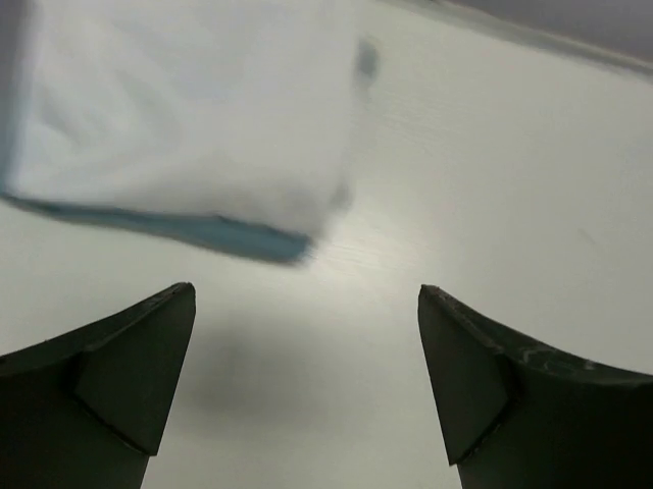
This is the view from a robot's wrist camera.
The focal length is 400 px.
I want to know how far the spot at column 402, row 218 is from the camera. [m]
Close to 0.350 m.
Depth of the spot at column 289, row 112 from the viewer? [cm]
30.1 cm from the camera.
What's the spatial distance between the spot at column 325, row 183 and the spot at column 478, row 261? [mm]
Best guess: 158 mm.
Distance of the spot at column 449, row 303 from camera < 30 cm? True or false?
true
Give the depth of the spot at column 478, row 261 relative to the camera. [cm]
It's 35.6 cm away.
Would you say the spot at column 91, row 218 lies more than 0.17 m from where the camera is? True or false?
true
